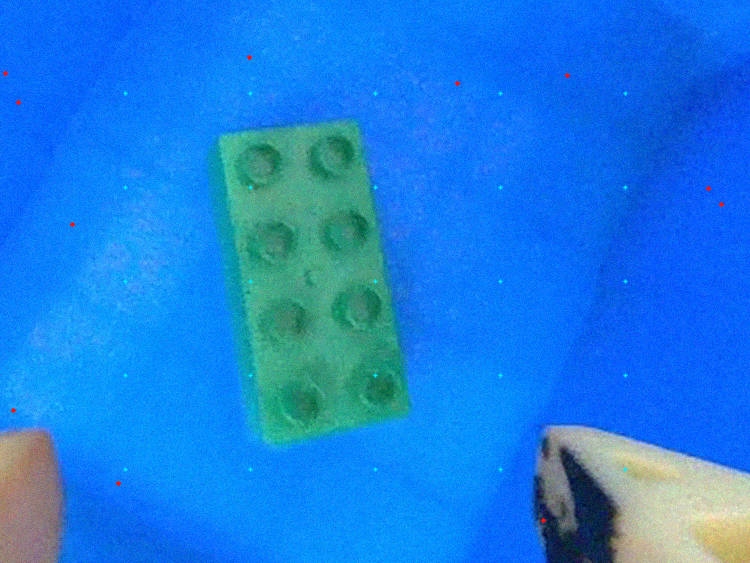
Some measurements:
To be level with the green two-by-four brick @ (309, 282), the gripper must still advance 7.3cm.
